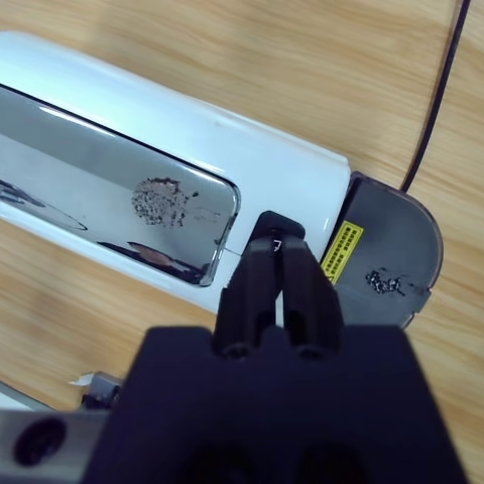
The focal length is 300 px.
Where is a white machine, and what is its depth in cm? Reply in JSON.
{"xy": [146, 178], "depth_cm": 12.5}
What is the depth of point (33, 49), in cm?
13.6
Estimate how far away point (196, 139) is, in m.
0.13
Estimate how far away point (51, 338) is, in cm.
42.7
